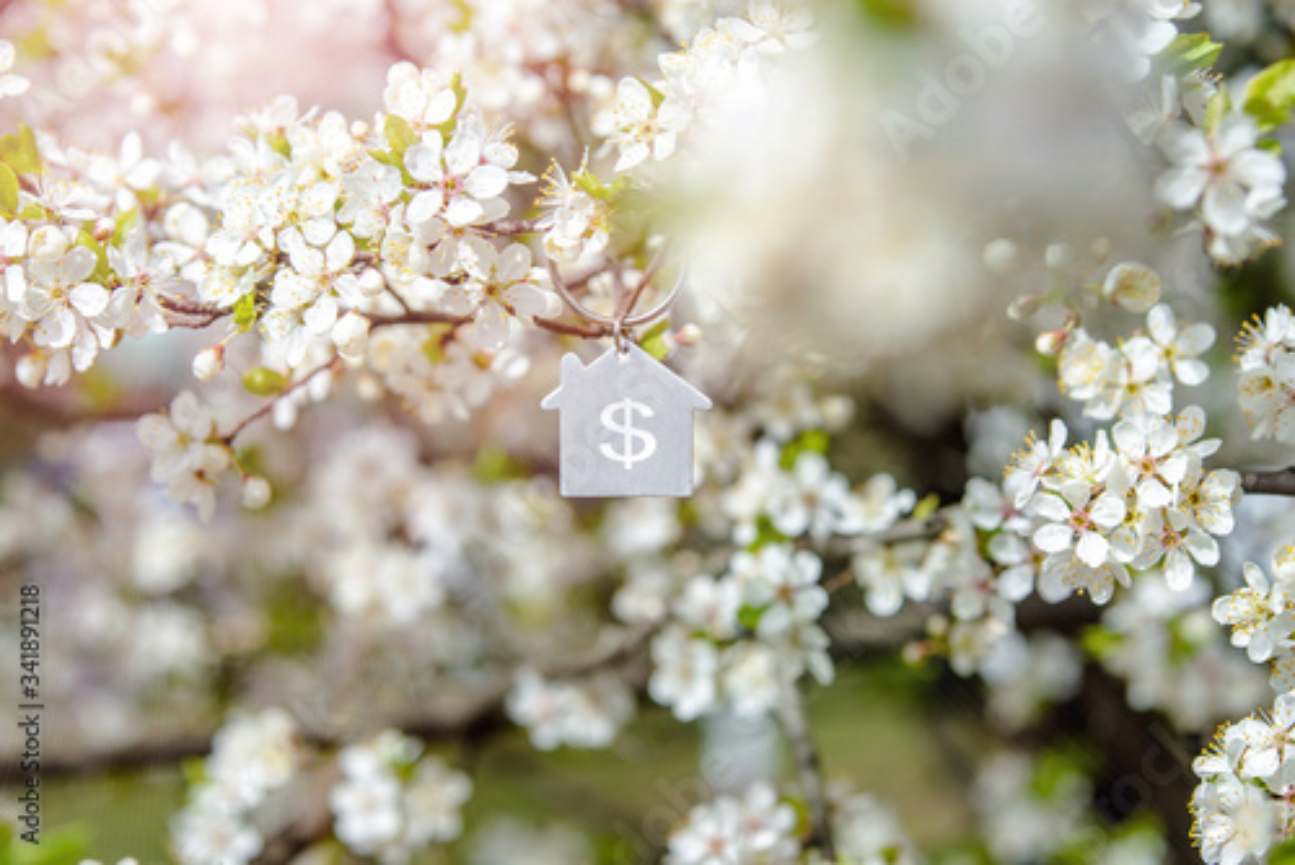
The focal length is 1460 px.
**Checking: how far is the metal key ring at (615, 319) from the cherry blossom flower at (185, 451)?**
about 9.5 centimeters

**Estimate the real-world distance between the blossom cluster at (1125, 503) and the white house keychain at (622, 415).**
about 9.5 centimeters

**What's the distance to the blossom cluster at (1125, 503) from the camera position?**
about 26.8 centimeters

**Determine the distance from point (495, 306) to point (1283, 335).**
about 14.7 centimeters

